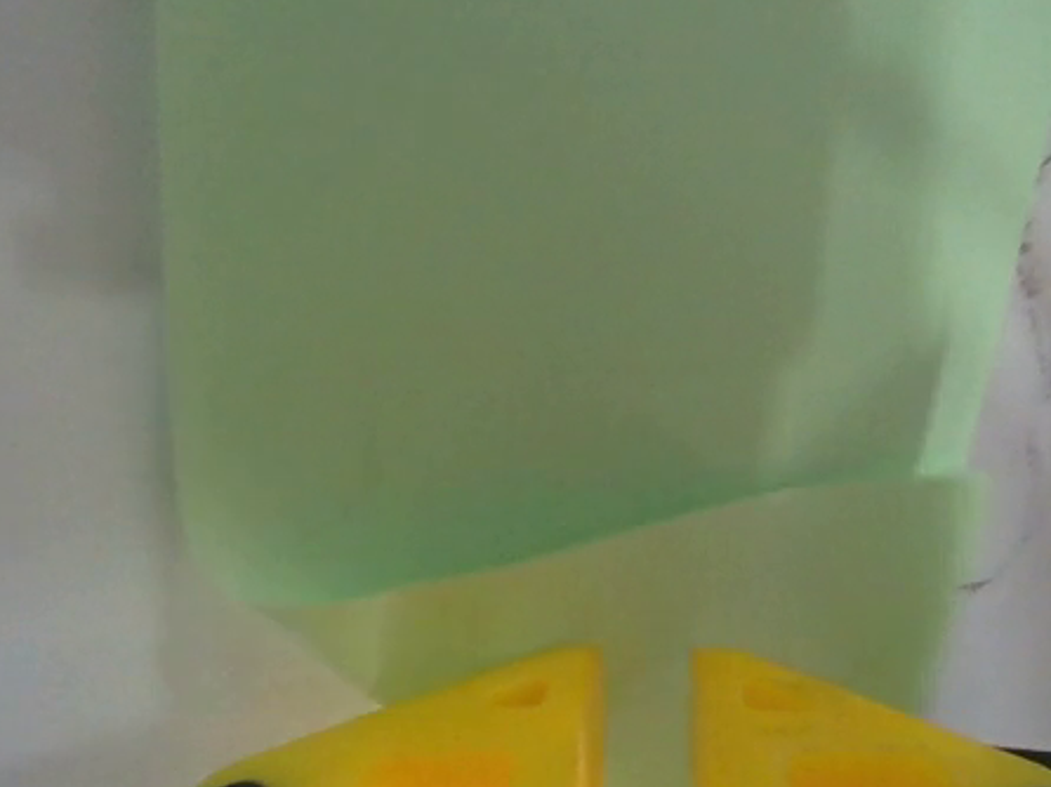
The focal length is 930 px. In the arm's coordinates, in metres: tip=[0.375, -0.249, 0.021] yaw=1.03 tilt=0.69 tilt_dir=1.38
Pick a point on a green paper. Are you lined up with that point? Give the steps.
Green paper: at (602, 170)
Where the gripper would land if lowered straight down: (619, 674)
Gap right in the image ≈ 0.000 m
Gap up in the image ≈ 0.052 m
Image right, in the arm's axes = (cos(yaw), sin(yaw)) = (cos(1.03), sin(1.03)) = (0.515, 0.857)
Image up, in the arm's axes = (-sin(yaw), cos(yaw)) = (-0.857, 0.515)
Move = gap right · image right + gap up · image up = 0.000 · (0.515, 0.857) + 0.052 · (-0.857, 0.515) = (-0.045, 0.027) m
Target = tip + move = (0.375, -0.249) + (-0.045, 0.027) = (0.330, -0.222) m
Distance to move = √((-0.045)² + 0.027²) = 0.052 m
Lined up (within 0.02 m)? 0.052 ≥ 0.02, so no
